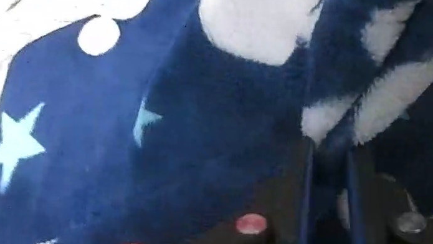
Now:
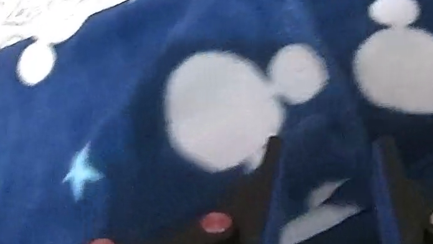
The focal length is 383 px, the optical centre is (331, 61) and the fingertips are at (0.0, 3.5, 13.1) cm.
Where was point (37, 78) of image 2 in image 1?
[100, 50]
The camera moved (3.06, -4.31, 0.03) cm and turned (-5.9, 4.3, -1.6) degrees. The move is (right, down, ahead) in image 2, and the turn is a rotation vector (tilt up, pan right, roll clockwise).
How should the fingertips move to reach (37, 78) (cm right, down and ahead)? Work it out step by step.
Match in image 1: (100, 50)
Lens distortion: too large to triangulate
Depth by eye ~ 18.6 cm
Right of the camera ~ -18.3 cm
Down from the camera ~ 1.1 cm
From the fingertips = (right, down, depth) - fingertips = (-18.3, 1.1, 18.6) - (0.0, 3.5, 13.1) = (-18.3, -2.4, 5.5) cm
Between the fingers? no
